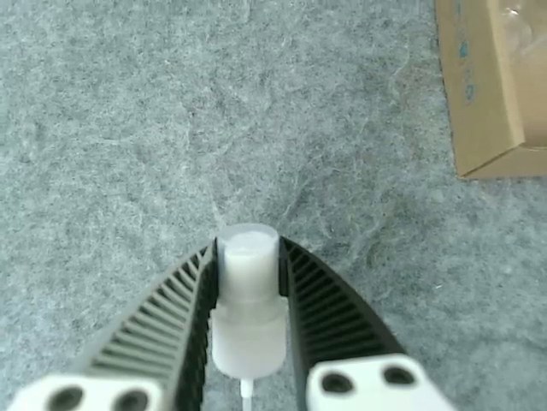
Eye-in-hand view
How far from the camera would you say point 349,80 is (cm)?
It's about 21.2 centimetres away.
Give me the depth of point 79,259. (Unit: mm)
I'd estimate 208 millimetres.
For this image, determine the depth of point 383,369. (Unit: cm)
It's 7.7 centimetres away.
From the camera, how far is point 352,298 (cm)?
10.1 centimetres or so.
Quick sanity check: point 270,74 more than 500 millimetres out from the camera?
no
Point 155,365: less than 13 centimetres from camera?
yes
